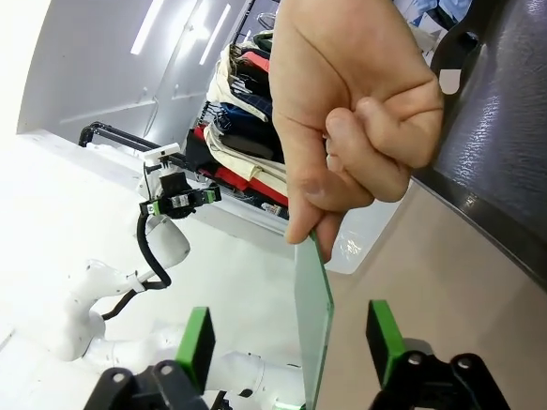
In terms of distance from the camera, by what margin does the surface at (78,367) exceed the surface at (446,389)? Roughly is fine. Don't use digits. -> eight feet
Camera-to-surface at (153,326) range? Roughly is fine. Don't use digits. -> seven feet
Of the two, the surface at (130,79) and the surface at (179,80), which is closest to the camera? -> the surface at (130,79)
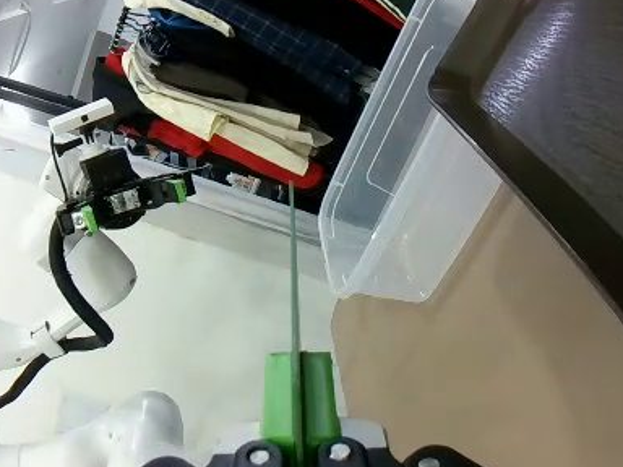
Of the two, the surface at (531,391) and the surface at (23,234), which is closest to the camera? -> the surface at (531,391)
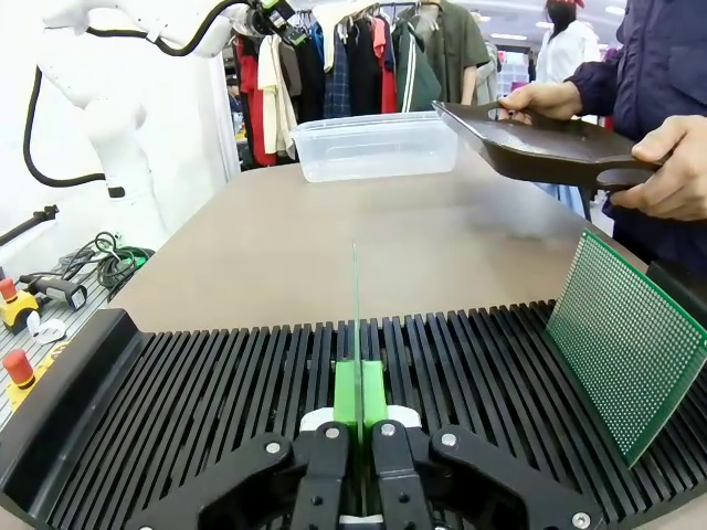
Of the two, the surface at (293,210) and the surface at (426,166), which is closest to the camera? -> the surface at (293,210)
